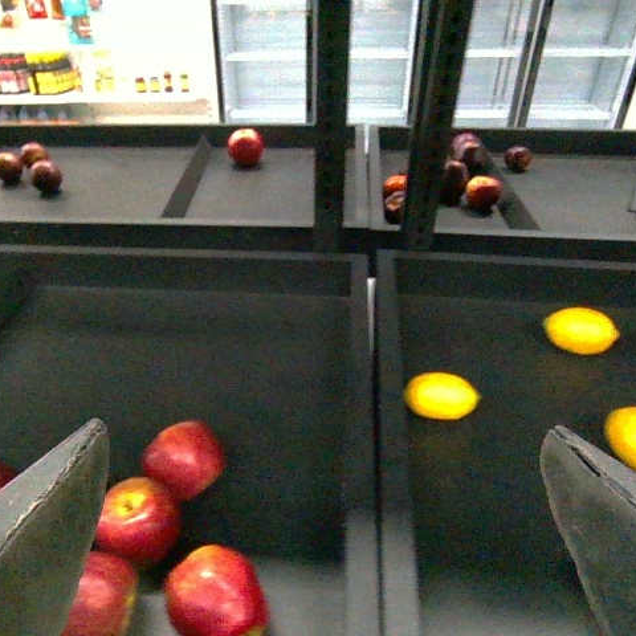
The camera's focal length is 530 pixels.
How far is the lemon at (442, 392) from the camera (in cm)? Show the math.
Real span ≈ 5.9 cm
Endpoints: (442, 372), (442, 420)
Apparent span = 420 − 372 = 48 px
Distance from the camera = focal length × real span ÷ apparent span = 530 × 5.9 ÷ 48 = 65.1 cm
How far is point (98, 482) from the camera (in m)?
0.094
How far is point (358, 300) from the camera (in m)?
0.781
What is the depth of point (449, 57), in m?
0.707
